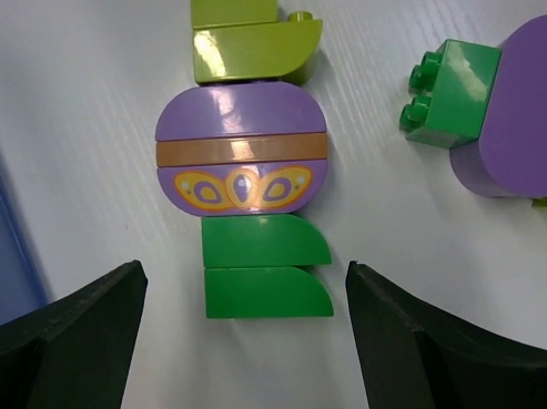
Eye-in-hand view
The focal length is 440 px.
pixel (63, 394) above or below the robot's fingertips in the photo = Below
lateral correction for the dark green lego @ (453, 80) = Right
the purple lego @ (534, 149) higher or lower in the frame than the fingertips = Higher
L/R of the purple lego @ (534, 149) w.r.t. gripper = Right
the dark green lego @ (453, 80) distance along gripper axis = 52mm
